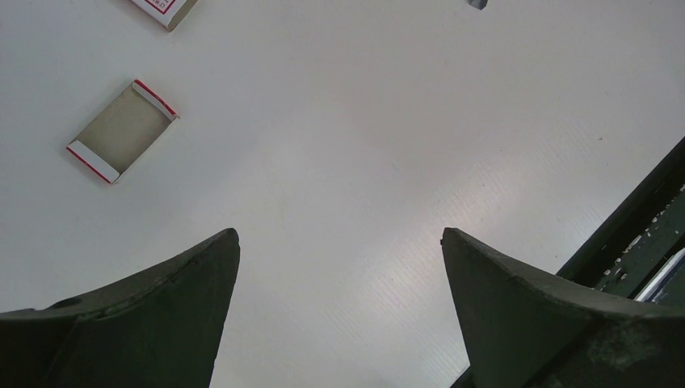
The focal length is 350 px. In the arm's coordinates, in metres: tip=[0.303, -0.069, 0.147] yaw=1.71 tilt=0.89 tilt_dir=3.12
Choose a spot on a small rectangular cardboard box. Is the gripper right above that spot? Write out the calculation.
Small rectangular cardboard box: at (110, 145)
Going straight down, the gripper lands at: (308, 216)
Offset right in the picture: about -0.145 m
Offset up in the picture: about 0.055 m
Picture right, in the arm's axes = (cos(yaw), sin(yaw)) = (cos(1.71), sin(1.71)) = (-0.139, 0.990)
Picture up, in the arm's axes = (-sin(yaw), cos(yaw)) = (-0.990, -0.139)
Move = offset right * picture right + offset up * picture up = -0.145 * (-0.139, 0.990) + 0.055 * (-0.990, -0.139) = (-0.034, -0.151) m
Target = tip + move = (0.303, -0.069) + (-0.034, -0.151) = (0.269, -0.220) m
Distance to move = sqrt((-0.034)^2 + (-0.151)^2) = 0.155 m
Lined up (within 0.02 m)? 0.155 >= 0.02, so no
